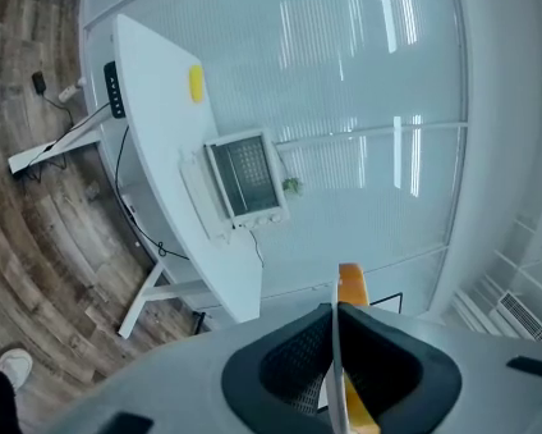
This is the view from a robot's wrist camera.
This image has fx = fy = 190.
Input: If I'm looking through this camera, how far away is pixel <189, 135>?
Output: The camera is separated from pixel <189, 135> by 27.9 inches.
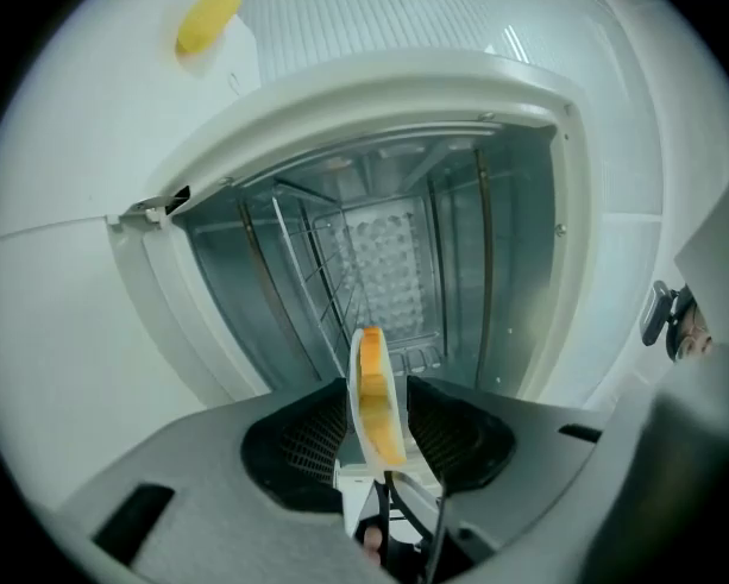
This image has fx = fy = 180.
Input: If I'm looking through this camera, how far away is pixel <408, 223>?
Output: The camera is separated from pixel <408, 223> by 11.3 inches.
